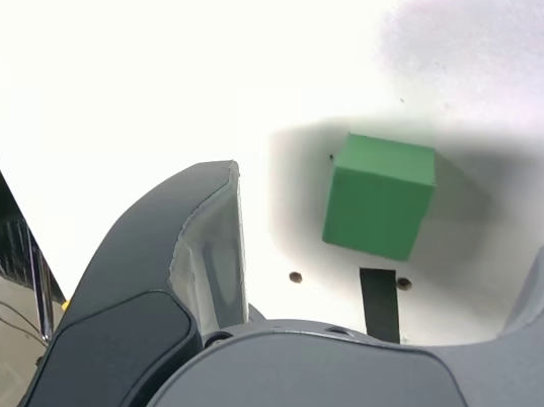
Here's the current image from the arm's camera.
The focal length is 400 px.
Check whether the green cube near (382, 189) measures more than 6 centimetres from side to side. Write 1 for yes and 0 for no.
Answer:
0
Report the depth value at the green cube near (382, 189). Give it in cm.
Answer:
around 16.1 centimetres
